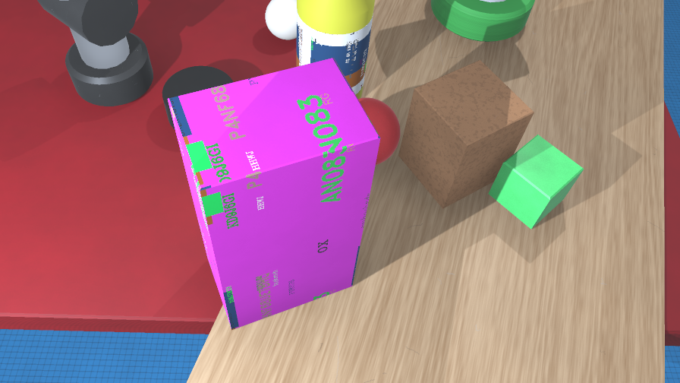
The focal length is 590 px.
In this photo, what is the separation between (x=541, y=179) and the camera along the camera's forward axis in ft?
1.485

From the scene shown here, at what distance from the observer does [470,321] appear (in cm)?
43.2

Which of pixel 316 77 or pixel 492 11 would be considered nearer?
pixel 316 77

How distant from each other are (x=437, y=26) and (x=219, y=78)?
24.0 cm

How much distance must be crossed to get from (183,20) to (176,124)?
34.1 centimetres

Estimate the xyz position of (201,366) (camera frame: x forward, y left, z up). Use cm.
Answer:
(40.1, 9.4, -11.8)

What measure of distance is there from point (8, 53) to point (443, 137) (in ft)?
1.360

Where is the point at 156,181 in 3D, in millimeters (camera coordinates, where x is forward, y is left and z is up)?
(485, 150, 8)

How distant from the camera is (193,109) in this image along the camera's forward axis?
11.81 inches

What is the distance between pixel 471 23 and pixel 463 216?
8.47 inches

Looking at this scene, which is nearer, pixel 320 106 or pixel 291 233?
pixel 320 106

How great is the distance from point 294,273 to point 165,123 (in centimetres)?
21.6

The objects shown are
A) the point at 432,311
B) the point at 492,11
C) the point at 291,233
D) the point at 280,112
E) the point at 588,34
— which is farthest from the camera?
the point at 588,34

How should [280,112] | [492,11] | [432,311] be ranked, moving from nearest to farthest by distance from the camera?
[280,112] → [432,311] → [492,11]

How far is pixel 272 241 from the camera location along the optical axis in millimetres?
338

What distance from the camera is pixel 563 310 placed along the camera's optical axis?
0.442 meters

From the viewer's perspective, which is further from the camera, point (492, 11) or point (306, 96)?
point (492, 11)

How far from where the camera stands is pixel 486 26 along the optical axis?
586 mm

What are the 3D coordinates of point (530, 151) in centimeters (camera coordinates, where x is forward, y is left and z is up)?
(46.8, -15.1, 3.2)

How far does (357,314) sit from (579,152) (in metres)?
0.258

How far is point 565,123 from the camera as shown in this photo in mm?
549

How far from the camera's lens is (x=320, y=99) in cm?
31.0

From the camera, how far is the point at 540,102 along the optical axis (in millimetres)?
562
